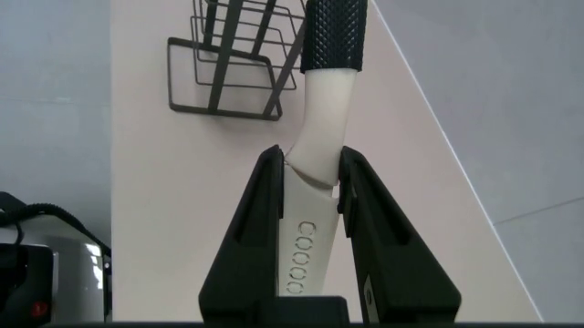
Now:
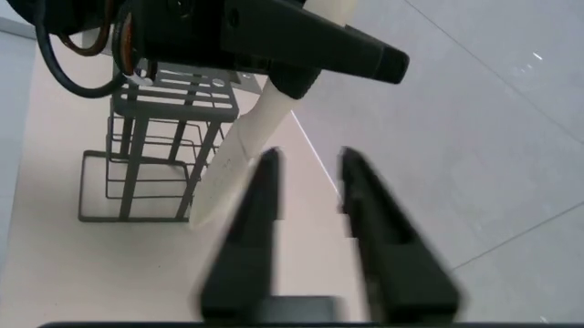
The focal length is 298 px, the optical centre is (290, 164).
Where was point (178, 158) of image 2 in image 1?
[261, 53]
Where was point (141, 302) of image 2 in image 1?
[235, 194]
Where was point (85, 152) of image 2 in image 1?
[169, 39]
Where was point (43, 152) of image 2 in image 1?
[130, 38]
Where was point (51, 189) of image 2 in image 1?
[141, 76]
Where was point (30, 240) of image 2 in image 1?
[128, 123]
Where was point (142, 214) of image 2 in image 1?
[230, 108]
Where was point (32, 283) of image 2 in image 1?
[135, 164]
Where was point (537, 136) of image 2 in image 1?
out of view
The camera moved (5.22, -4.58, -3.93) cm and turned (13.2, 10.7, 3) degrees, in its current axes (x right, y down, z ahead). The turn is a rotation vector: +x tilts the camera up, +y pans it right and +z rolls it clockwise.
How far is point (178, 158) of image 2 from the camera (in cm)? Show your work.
Match in image 1: (261, 53)
Lens distortion: small
Without the rotation = (261, 53) rotated by (-13.2, -10.7, -3) degrees = (202, 127)
Shift in y = 127 - 158 = -31 px
Pixels from centre = 127 - 164 = -37 px
Depth = (focal length * move down - pixels from centre * move ahead) / shift = (298 * (-4.58) - (-37) * (-3.93)) / (-31) = (-1364.84 - 145.41) / (-31) = -1510.25 / (-31) = 48.7 cm
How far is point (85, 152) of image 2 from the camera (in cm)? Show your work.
Match in image 1: (169, 39)
Lens distortion: small
Without the rotation = (169, 39) rotated by (-13.2, -10.7, -3) degrees = (104, 114)
Shift in y = 114 - 152 = -38 px
Pixels from centre = 114 - 164 = -50 px
Depth = (focal length * move down - pixels from centre * move ahead) / shift = (298 * (-4.58) - (-50) * (-3.93)) / (-38) = (-1364.84 - 196.5) / (-38) = -1561.34 / (-38) = 41.1 cm
